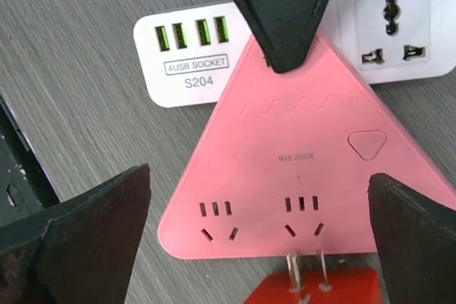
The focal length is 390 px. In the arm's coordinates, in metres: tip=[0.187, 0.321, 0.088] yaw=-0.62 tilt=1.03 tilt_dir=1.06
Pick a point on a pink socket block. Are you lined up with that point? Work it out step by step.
Pink socket block: pixel (304, 133)
Spot straight below the gripper: (271, 180)
Offset right in the picture ≈ 0.016 m
Offset up in the picture ≈ 0.021 m
Picture right, in the arm's axes = (cos(yaw), sin(yaw)) = (cos(-0.62), sin(-0.62)) = (0.814, -0.581)
Picture up, in the arm's axes = (-sin(yaw), cos(yaw)) = (0.581, 0.814)
Move = offset right × picture right + offset up × picture up = 0.016 × (0.814, -0.581) + 0.021 × (0.581, 0.814) = (0.025, 0.008) m
Goal = tip + move = (0.187, 0.321) + (0.025, 0.008) = (0.212, 0.329) m
Distance to move = √(0.025² + 0.008²) = 0.026 m
Lined up (within 0.02 m)? 0.026 ≥ 0.02, so no
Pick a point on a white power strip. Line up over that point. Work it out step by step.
White power strip: pixel (391, 21)
Spot straight below the gripper: (271, 180)
Offset right in the picture ≈ 0.057 m
Offset up in the picture ≈ 0.076 m
Picture right, in the arm's axes = (cos(yaw), sin(yaw)) = (cos(-0.62), sin(-0.62)) = (0.814, -0.581)
Picture up, in the arm's axes = (-sin(yaw), cos(yaw)) = (0.581, 0.814)
Move = offset right × picture right + offset up × picture up = 0.057 × (0.814, -0.581) + 0.076 × (0.581, 0.814) = (0.091, 0.029) m
Goal = tip + move = (0.187, 0.321) + (0.091, 0.029) = (0.278, 0.350) m
Distance to move = √(0.091² + 0.029²) = 0.096 m
Already lined up (within 0.02 m)? 0.096 ≥ 0.02, so no
